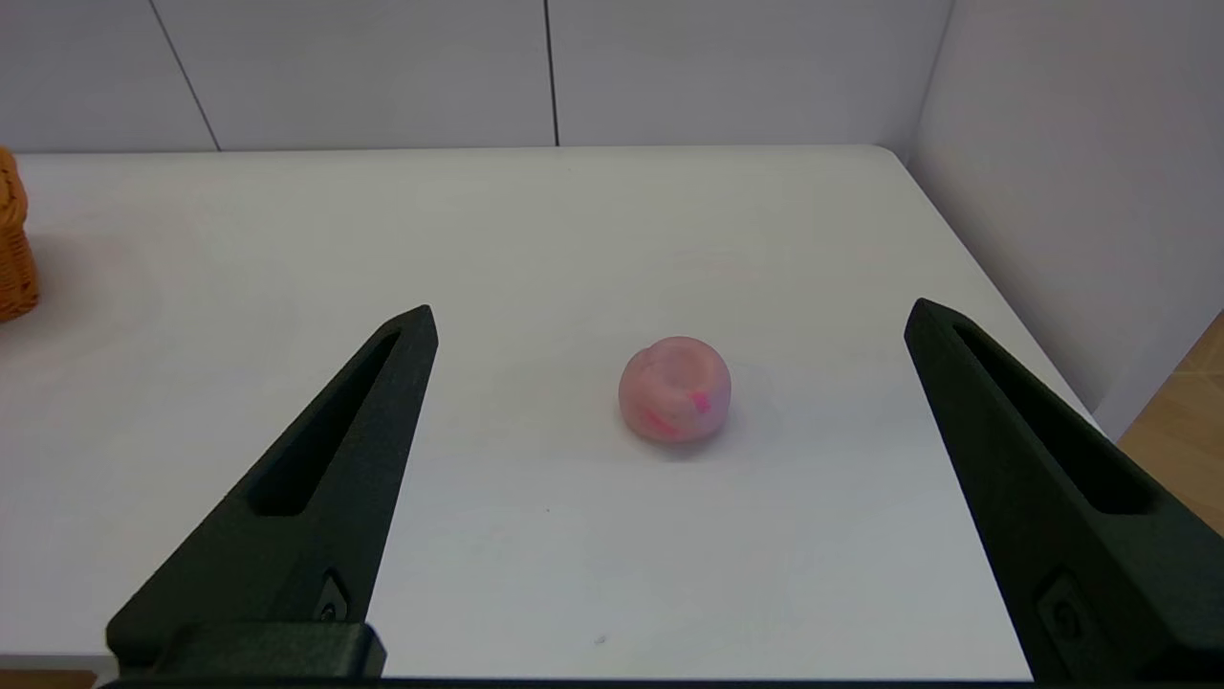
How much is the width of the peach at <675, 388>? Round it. 6 cm
